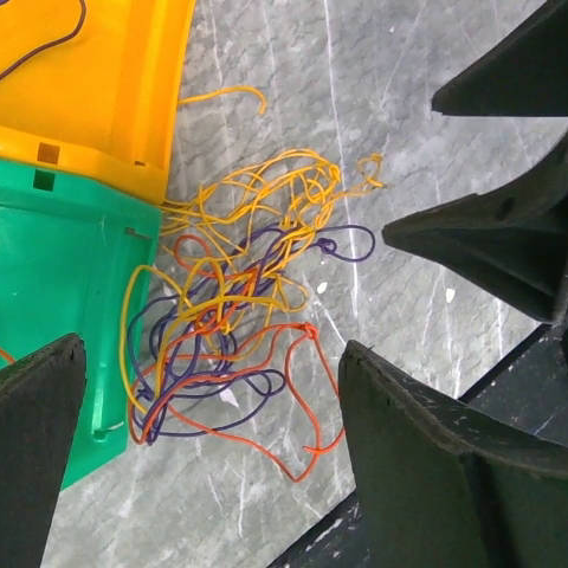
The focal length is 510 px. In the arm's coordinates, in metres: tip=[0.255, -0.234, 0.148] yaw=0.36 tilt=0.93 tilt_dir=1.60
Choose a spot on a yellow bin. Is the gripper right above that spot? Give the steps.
Yellow bin: pixel (76, 117)
Spot straight below the gripper: (138, 320)
Offset right in the image ≈ -0.025 m
Offset up in the image ≈ 0.099 m
Image right, in the arm's axes = (cos(yaw), sin(yaw)) = (cos(0.36), sin(0.36)) = (0.936, 0.352)
Image up, in the arm's axes = (-sin(yaw), cos(yaw)) = (-0.352, 0.936)
Move = offset right × image right + offset up × image up = -0.025 × (0.936, 0.352) + 0.099 × (-0.352, 0.936) = (-0.058, 0.084) m
Goal = tip + move = (0.255, -0.234) + (-0.058, 0.084) = (0.197, -0.150) m
Length of the move = √((-0.058)² + 0.084²) = 0.102 m
Lined up (within 0.02 m)? 0.102 ≥ 0.02, so no
